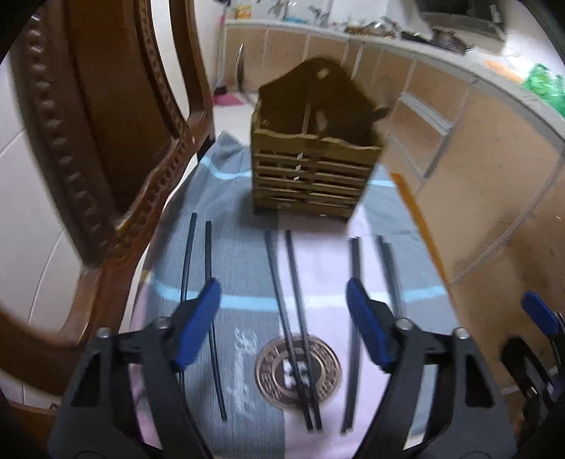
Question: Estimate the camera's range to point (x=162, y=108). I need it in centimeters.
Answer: Close to 18.8 cm.

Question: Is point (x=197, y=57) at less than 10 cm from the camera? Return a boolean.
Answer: false

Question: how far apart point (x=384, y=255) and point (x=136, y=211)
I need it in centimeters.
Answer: 28.9 cm

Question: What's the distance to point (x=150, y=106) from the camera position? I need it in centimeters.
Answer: Looks like 16.7 cm.

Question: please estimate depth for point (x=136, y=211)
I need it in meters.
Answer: 0.161 m, roughly.

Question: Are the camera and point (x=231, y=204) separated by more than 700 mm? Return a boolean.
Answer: false

